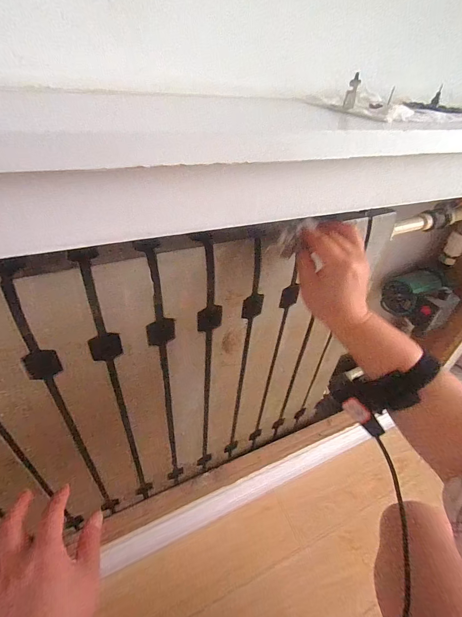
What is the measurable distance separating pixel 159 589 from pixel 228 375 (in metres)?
0.438

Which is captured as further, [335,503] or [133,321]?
[335,503]

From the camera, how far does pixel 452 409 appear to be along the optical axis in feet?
1.027

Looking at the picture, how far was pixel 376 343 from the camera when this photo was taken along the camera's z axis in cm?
31.0

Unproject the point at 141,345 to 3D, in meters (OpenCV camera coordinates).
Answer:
(-0.107, 0.043, 0.364)

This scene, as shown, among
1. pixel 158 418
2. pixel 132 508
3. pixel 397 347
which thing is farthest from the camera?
pixel 132 508

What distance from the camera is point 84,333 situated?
317mm

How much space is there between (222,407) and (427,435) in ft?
1.033

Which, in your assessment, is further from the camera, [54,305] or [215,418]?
[215,418]

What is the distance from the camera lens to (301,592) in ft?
2.150

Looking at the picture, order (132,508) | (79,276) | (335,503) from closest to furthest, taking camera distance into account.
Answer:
(79,276)
(132,508)
(335,503)

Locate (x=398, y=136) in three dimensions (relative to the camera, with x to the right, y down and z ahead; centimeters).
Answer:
(14.6, -15.1, 25.0)

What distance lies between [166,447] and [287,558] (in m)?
0.391

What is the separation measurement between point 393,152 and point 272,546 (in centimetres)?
78.0

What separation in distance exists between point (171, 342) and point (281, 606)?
0.619 meters

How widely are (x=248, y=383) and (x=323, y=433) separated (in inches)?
10.87

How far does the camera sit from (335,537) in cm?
70.4

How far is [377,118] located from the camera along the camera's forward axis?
27.8 centimetres

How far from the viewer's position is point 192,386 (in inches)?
18.37

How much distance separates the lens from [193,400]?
0.494 meters

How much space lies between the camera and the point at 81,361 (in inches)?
13.33

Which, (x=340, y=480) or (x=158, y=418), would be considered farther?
(x=340, y=480)

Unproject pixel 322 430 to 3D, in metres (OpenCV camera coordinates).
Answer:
(0.204, 0.269, 0.696)
